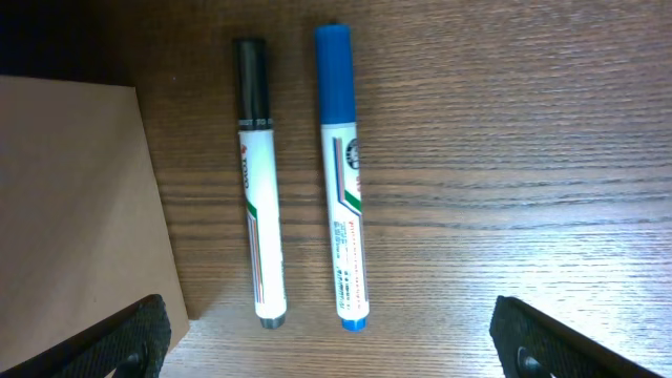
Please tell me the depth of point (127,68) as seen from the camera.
It's about 165 mm away.
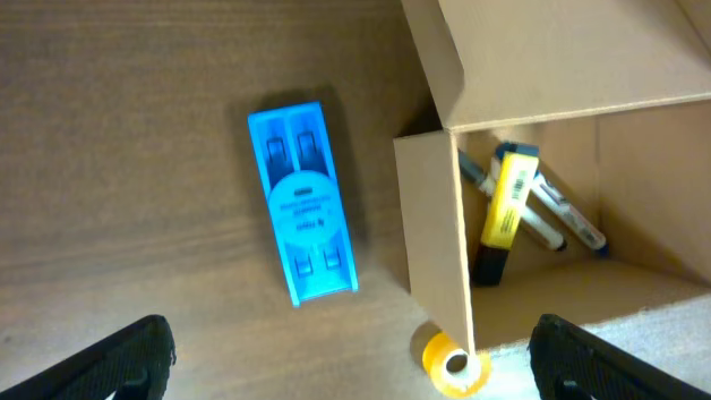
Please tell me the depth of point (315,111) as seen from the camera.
It's about 262 mm away.
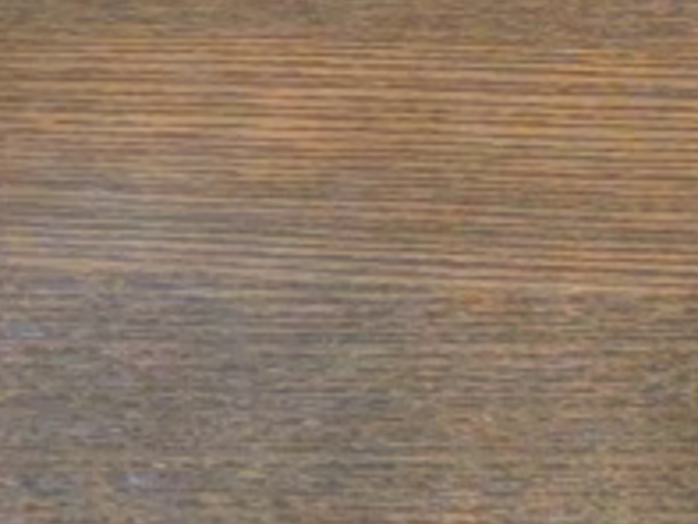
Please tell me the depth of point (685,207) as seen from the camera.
It's about 201 mm away.
